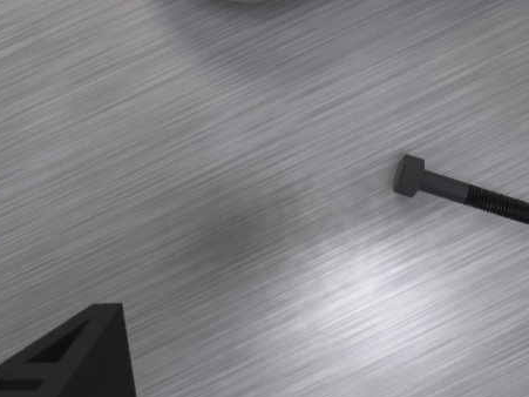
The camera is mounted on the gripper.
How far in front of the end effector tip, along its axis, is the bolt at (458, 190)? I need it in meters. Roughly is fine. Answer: 0.08 meters.
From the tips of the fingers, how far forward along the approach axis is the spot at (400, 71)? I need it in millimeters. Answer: 101 millimeters.
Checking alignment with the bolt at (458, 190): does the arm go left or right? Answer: Right.
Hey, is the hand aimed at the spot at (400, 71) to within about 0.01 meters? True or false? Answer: False.
